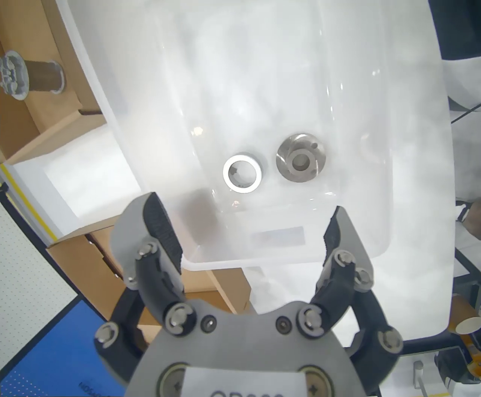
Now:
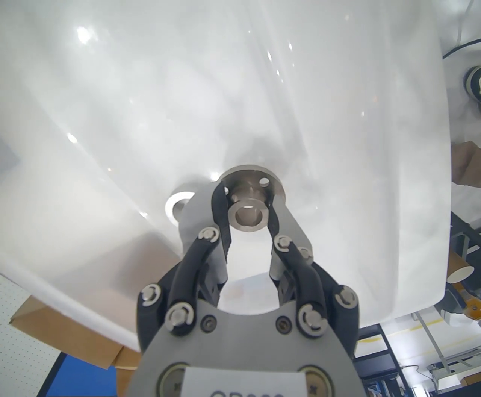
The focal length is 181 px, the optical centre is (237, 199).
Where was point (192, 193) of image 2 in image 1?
[247, 156]
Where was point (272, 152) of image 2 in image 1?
[313, 139]
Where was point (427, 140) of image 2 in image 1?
[434, 151]
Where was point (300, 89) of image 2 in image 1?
[340, 97]
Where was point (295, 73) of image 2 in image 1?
[339, 86]
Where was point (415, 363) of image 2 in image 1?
out of view
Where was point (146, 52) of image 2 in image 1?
[246, 57]
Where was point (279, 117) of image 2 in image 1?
[323, 114]
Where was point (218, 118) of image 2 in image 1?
[280, 107]
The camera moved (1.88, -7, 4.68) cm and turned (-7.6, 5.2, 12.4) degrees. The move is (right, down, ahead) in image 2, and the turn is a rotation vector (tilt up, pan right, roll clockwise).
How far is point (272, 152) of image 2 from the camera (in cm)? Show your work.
Match in image 1: (313, 139)
Lens distortion: small
Without the rotation = (313, 139) rotated by (7.6, -5.2, -12.4) degrees = (281, 99)
Shift in y = 99 - 152 = -53 px
Pixels from centre = 99 - 199 = -100 px
Depth = (focal length × move down - pixels from centre × move ahead) / shift = (181 × (-7) - (-100) × 4.68) / (-53) = (-1267 - (-468)) / (-53) = -799 / (-53) = 15.1 cm
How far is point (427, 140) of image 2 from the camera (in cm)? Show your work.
Match in image 1: (434, 151)
Lens distortion: too large to triangulate
Estimated depth ≈ 14.0 cm
